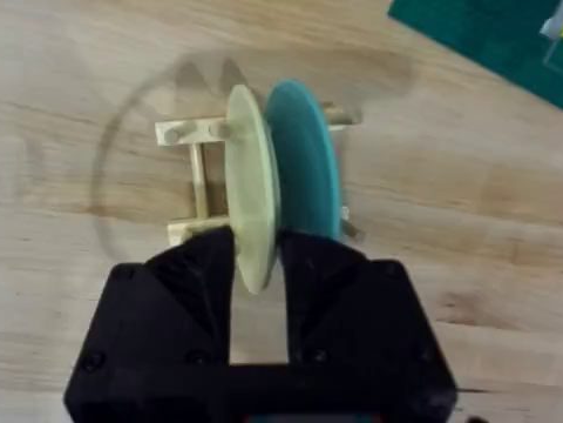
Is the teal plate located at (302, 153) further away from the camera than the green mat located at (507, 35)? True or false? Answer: False
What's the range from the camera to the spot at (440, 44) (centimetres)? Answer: The distance from the camera to the spot at (440, 44) comes out to 31.2 centimeters.
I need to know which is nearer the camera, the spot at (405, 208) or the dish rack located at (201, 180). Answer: Out of the spot at (405, 208) and the dish rack located at (201, 180), closest to the camera is the dish rack located at (201, 180).
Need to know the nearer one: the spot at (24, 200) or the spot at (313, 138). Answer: Comparing the spot at (24, 200) and the spot at (313, 138), the smaller distance from the camera belongs to the spot at (313, 138).
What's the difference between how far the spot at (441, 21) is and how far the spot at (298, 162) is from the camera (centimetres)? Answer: Behind the spot at (298, 162), at a greater camera distance, sits the spot at (441, 21), by 8.8 centimeters.
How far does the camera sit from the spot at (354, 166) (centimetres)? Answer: The spot at (354, 166) sits 31.8 centimeters from the camera.
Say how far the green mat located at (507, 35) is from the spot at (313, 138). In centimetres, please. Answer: Between the green mat located at (507, 35) and the spot at (313, 138), the distance is 20.8 centimeters.
